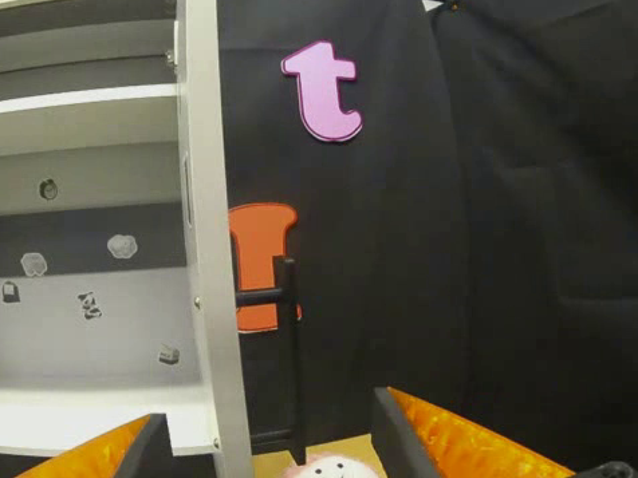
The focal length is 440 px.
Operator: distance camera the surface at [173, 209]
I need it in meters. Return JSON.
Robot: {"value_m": 0.276}
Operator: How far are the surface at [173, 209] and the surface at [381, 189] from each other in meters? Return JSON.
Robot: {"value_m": 0.247}
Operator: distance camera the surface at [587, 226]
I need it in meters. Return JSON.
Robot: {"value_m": 0.357}
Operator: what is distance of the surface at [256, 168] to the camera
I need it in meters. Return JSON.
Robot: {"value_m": 0.404}
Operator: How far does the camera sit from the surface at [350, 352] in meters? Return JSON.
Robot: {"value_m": 0.444}
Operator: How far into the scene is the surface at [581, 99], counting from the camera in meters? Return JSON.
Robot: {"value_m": 0.350}
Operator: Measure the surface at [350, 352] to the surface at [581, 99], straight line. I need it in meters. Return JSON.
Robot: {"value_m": 0.382}
